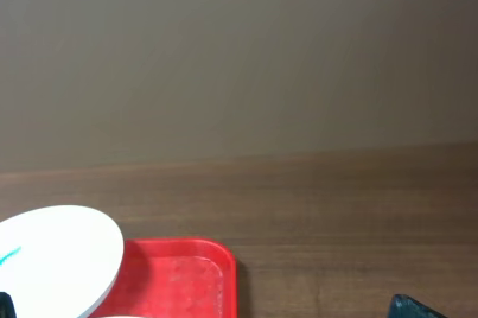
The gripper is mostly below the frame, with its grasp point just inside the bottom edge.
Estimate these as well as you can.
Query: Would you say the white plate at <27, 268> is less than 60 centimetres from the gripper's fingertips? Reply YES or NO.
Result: YES.
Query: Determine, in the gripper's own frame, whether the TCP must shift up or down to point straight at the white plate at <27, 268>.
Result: Down.
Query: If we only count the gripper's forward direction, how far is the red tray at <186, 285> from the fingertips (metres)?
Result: 0.217 metres.
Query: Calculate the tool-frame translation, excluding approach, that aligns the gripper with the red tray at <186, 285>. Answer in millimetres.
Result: Left 14 millimetres, down 181 millimetres.
